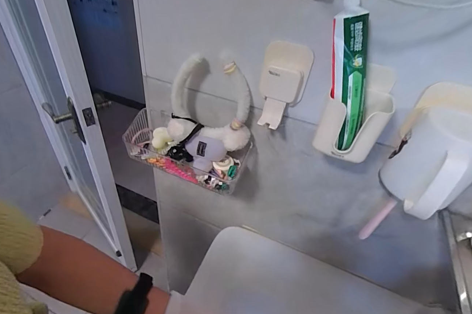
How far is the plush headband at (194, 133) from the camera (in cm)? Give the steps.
Opposite edges: (201, 55), (201, 171)
Real span ≈ 20.6 cm
Span in pixels = 171 - 55 = 116 px
Focal length ≈ 270 px
Distance = focal length * real span / span in pixels = 270 * 20.6 / 116 = 47.9 cm
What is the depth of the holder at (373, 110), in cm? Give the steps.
Opposite edges: (376, 64), (342, 160)
Real span ≈ 13.9 cm
Span in pixels = sqrt((376 - 342)^2 + (160 - 64)^2) = 102 px
Distance = focal length * real span / span in pixels = 270 * 13.9 / 102 = 36.8 cm
